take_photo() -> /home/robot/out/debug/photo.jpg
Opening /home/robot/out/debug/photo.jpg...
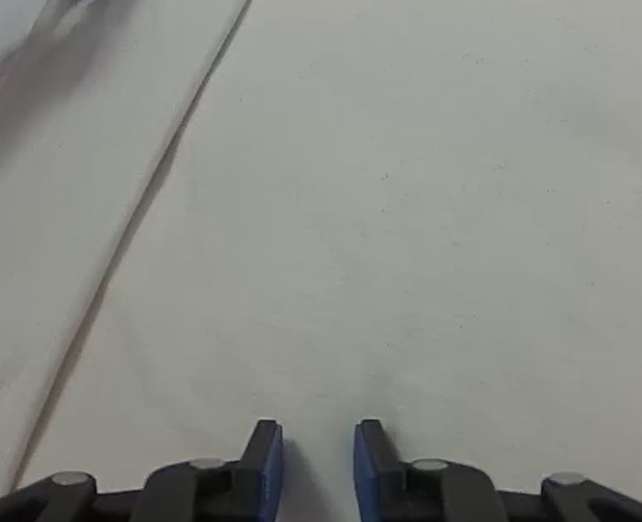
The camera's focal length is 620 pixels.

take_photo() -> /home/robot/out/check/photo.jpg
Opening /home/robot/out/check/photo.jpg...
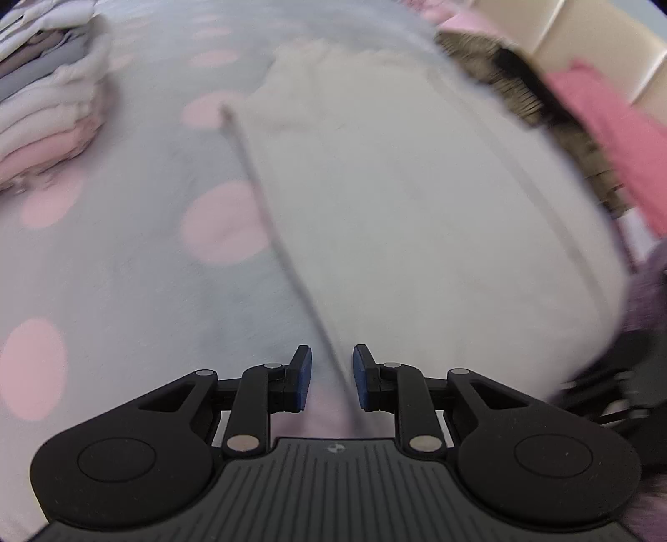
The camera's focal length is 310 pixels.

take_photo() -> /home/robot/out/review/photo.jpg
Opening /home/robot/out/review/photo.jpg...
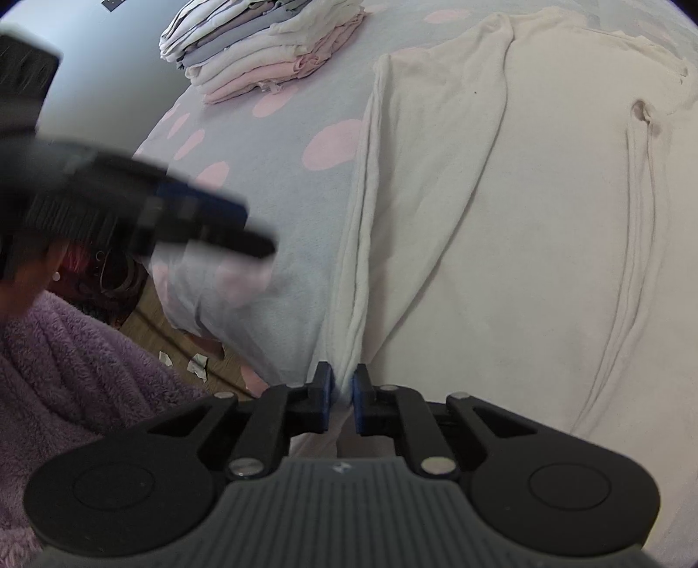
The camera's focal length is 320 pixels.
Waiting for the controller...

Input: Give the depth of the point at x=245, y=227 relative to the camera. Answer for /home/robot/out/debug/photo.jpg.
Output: Approximately 19.9 cm.
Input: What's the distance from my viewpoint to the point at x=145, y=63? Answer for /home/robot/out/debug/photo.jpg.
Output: Depth: 26.5 cm.
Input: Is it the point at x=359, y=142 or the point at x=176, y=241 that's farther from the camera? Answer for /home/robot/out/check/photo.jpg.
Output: The farther one is the point at x=359, y=142.
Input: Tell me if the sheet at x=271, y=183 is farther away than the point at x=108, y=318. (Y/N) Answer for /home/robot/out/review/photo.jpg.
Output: N
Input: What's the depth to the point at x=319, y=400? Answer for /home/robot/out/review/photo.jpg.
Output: Around 9.7 cm.
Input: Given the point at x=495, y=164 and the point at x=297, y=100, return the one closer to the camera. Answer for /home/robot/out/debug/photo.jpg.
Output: The point at x=495, y=164 is nearer.
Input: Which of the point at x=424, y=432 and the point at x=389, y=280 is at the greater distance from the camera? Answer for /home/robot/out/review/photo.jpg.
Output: It would be the point at x=389, y=280.
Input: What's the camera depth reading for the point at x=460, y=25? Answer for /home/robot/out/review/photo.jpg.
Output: Looks like 29.8 cm.
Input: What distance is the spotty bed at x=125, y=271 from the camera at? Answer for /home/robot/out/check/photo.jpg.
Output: Estimated at 16.9 cm.
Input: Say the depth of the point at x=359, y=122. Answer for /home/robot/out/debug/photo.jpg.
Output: 20.6 cm.
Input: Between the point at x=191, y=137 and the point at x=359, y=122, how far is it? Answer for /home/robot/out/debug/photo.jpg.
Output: About 6.5 cm apart.
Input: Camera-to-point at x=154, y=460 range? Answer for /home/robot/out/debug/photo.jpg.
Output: It's 17.1 cm away.
